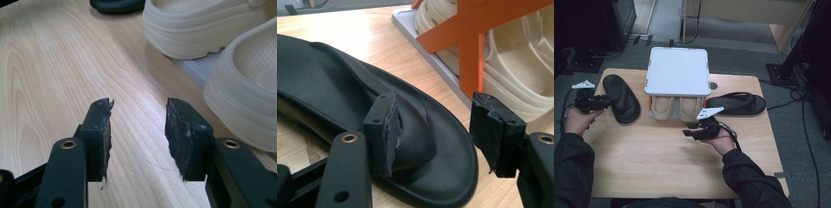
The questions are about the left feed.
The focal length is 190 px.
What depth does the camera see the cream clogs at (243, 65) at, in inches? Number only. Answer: 6.0
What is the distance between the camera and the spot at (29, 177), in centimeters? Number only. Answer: 6.4
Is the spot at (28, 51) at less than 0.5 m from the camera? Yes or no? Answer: yes
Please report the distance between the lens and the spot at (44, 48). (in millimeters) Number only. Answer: 270
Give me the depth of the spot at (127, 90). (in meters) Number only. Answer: 0.210
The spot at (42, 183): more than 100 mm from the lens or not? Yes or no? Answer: no
